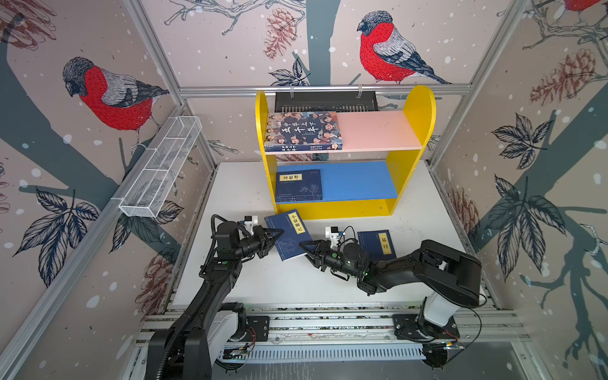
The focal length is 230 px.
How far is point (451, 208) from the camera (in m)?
1.10
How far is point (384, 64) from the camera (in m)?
0.90
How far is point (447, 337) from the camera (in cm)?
72.4
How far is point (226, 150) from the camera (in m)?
1.20
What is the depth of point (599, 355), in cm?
54.4
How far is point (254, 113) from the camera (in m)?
0.64
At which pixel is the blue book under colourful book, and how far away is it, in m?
(295, 186), 0.928 m
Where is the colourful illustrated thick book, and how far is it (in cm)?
(286, 131), 72.3 cm
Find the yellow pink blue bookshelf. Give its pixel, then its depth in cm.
(378, 155), 125.2 cm
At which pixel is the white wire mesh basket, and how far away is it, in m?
(144, 197), 0.706 m
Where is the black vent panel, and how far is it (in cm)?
(301, 102), 95.5 cm
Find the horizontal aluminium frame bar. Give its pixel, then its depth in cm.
(439, 88), 93.7 cm
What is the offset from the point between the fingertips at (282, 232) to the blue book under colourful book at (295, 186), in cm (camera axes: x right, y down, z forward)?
3.4, -16.1, 12.6
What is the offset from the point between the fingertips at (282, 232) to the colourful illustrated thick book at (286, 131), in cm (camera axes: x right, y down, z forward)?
2.2, -33.5, -8.0
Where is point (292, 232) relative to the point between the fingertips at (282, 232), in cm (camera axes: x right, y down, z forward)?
3.2, -0.1, 0.0
